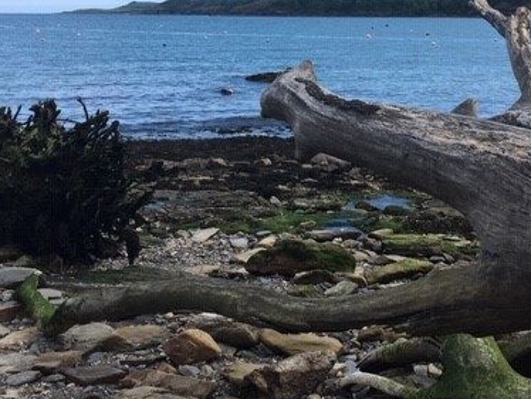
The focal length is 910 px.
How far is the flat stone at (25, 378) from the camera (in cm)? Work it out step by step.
Endpoints: (6, 383), (40, 374)
True size ≈ 21.2 cm
Size in the image = sqrt((40 - 6)^2 + (383 - 374)^2) = 35 px
Distance from the camera = focal length * true size / size in the image = 910 * 21.2 / 35 = 551.2 cm
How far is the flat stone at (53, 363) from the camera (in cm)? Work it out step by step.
Endpoints: (33, 363), (82, 359)
True size ≈ 30.7 cm
Size in the image = sqrt((82 - 33)^2 + (363 - 359)^2) = 49 px
Distance from the camera = focal length * true size / size in the image = 910 * 30.7 / 49 = 570.1 cm
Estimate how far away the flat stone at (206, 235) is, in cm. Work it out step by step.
Endpoints: (190, 236), (217, 232)
True size ≈ 30.3 cm
Size in the image = sqrt((217 - 190)^2 + (236 - 232)^2) = 27 px
Distance from the camera = focal length * true size / size in the image = 910 * 30.3 / 27 = 1021.2 cm
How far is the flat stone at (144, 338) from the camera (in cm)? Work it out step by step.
Endpoints: (117, 334), (167, 330)
True size ≈ 34.0 cm
Size in the image = sqrt((167 - 117)^2 + (334 - 330)^2) = 50 px
Distance from the camera = focal length * true size / size in the image = 910 * 34.0 / 50 = 618.8 cm
